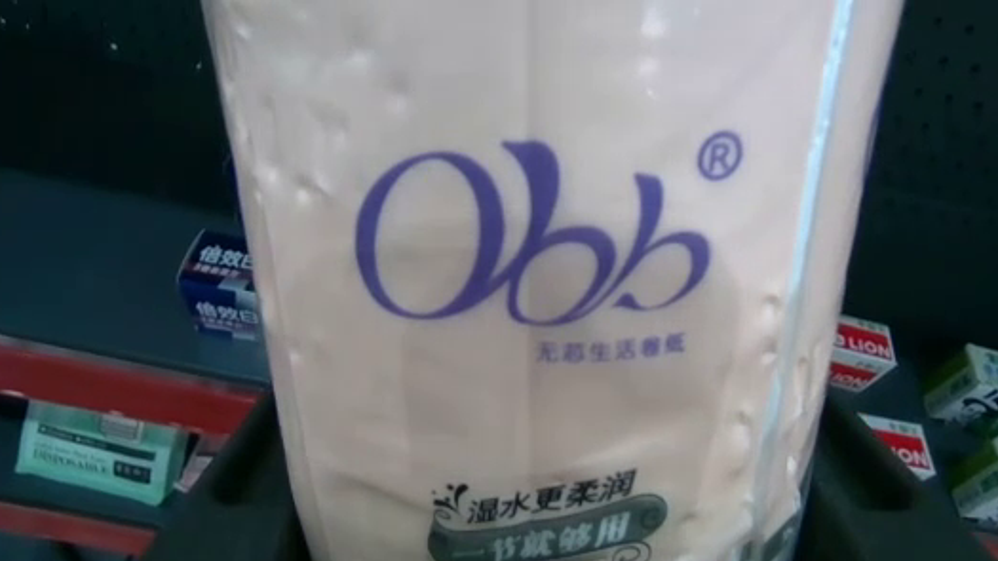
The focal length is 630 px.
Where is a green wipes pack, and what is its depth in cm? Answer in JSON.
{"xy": [105, 453], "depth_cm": 73.9}
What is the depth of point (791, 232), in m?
0.063
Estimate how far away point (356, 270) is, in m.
0.062
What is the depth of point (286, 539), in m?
0.079
